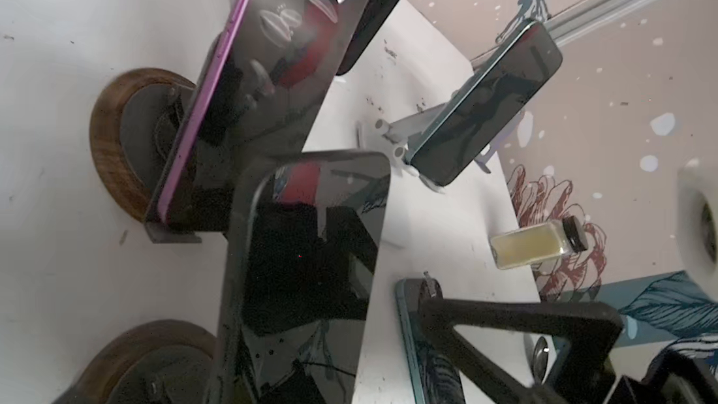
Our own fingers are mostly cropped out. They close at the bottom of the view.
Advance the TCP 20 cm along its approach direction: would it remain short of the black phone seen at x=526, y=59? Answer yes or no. Yes
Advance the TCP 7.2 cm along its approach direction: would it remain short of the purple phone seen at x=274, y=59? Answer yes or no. Yes
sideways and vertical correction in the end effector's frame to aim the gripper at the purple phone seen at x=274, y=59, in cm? You'd move 1.3 cm to the left and 3.3 cm up.
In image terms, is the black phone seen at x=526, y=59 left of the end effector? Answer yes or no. No
